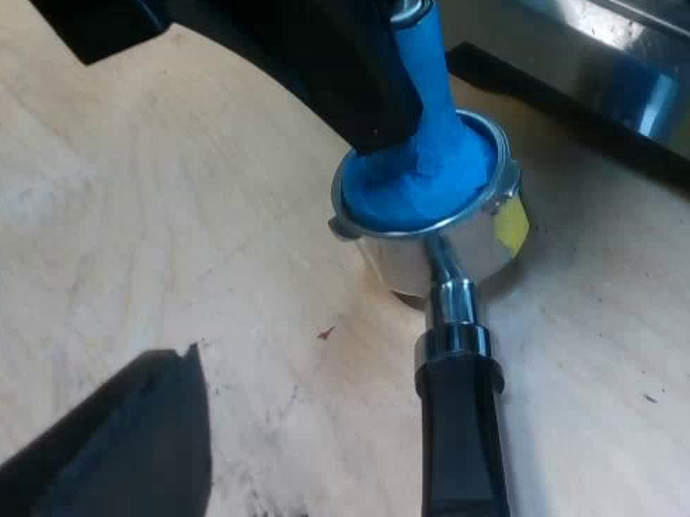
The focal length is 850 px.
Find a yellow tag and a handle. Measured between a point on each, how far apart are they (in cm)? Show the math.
Yellow tag: at (511, 222), depth ≈ 26.2 cm
Handle: at (464, 485), depth ≈ 21.6 cm
Difference across the image ≈ 6.7 cm
Depth difference = 26.2 − 21.6 = 4.6 cm
Distance = √(difference across the image² + depth difference²) = √(6.7² + 4.6²) = 8.1 cm
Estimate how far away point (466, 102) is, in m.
0.35
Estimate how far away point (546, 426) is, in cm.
25.2
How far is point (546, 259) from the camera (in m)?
0.29
